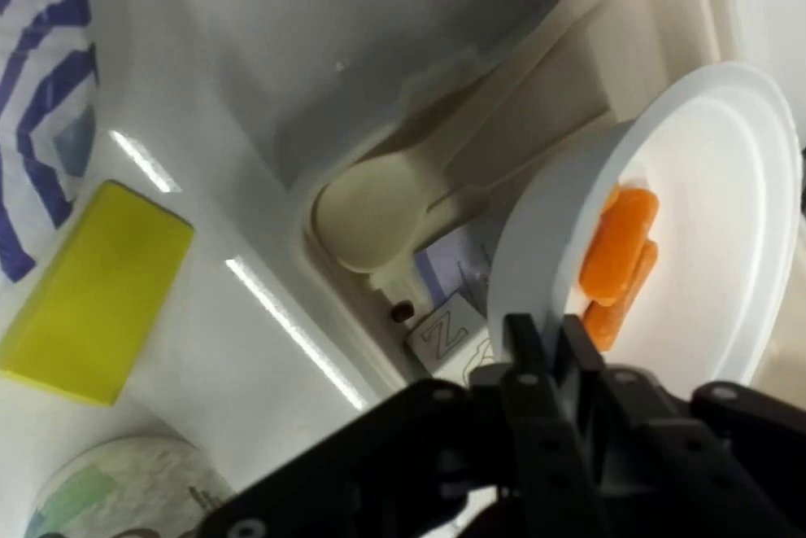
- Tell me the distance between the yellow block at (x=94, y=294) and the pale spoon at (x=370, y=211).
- about 9.2 cm
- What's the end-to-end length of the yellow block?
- about 6.1 cm
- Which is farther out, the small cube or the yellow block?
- the small cube
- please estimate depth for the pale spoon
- about 21.6 cm
